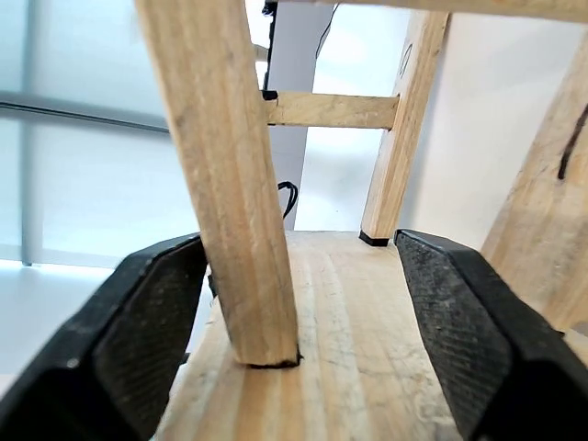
point column 197, row 44 camera depth: 2.6 inches.
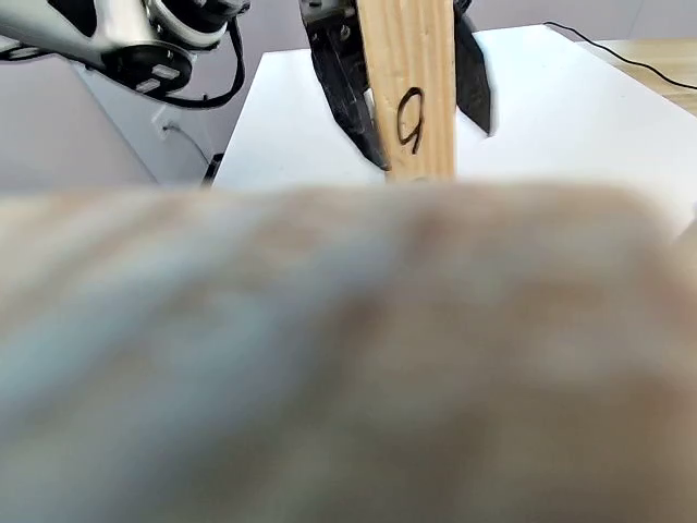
point column 682, row 349 camera depth: 4.1 inches.
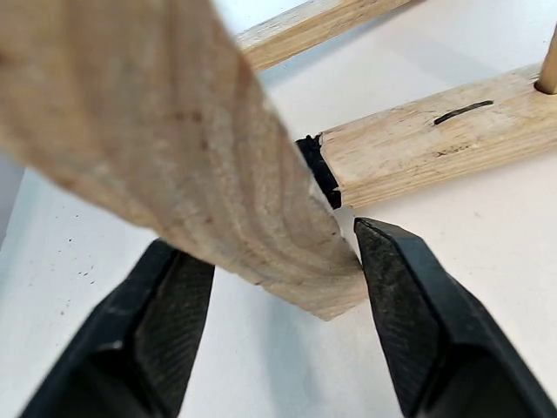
point column 201, row 295 camera depth: 3.0 inches.
